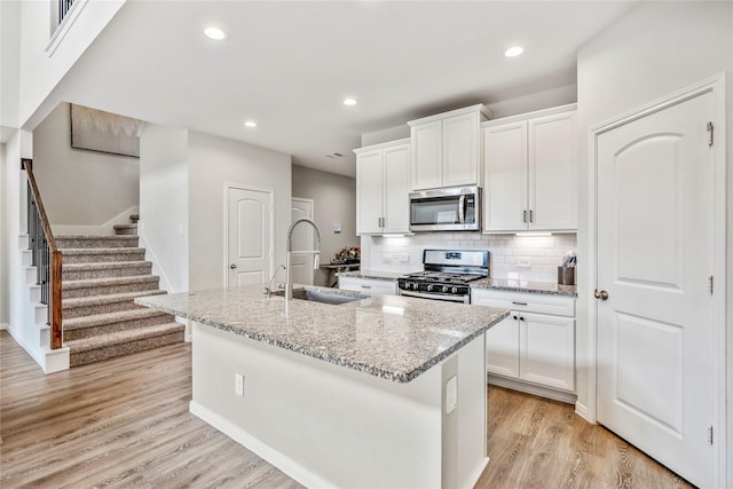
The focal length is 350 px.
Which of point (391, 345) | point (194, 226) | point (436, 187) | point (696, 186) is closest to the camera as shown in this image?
point (391, 345)

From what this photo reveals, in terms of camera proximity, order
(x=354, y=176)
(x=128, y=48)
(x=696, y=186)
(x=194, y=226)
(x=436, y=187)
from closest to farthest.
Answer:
1. (x=696, y=186)
2. (x=128, y=48)
3. (x=436, y=187)
4. (x=194, y=226)
5. (x=354, y=176)

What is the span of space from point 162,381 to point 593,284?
353 centimetres

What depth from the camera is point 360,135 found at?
4.61 m

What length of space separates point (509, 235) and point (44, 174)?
640cm

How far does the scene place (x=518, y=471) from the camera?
1910 millimetres

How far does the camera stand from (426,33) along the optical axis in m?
2.31

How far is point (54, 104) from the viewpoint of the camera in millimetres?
3422

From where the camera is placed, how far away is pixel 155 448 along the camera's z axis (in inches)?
83.6

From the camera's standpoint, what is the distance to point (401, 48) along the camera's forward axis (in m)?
2.49

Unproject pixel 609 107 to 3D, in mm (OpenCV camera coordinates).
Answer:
(1581, -893, 2289)

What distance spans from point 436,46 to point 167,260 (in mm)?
4146

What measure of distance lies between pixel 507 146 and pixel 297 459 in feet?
9.60

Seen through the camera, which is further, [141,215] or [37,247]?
[141,215]

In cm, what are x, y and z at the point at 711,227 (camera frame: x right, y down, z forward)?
(165, -8, 169)

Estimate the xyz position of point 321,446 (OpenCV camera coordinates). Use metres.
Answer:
(-0.22, 1.00, 1.75)

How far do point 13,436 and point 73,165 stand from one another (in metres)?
4.59

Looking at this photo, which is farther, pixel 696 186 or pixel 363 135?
pixel 363 135

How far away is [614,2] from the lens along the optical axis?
2.04m

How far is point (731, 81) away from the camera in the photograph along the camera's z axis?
5.30ft

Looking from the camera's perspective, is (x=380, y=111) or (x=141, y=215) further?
(x=141, y=215)

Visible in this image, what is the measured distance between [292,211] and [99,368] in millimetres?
3558

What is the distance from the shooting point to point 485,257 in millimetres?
3572
